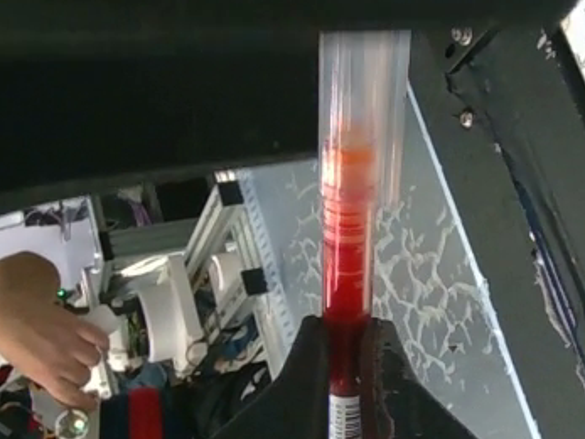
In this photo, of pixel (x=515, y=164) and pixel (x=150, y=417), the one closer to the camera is pixel (x=515, y=164).
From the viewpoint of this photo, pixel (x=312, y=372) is 10.2 centimeters away.
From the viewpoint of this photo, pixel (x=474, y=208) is 43.0 centimeters away.
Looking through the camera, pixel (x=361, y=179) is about 12.7 centimeters away.
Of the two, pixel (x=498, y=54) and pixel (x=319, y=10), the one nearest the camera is pixel (x=319, y=10).
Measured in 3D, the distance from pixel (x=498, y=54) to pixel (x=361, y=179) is 29.4 centimeters.
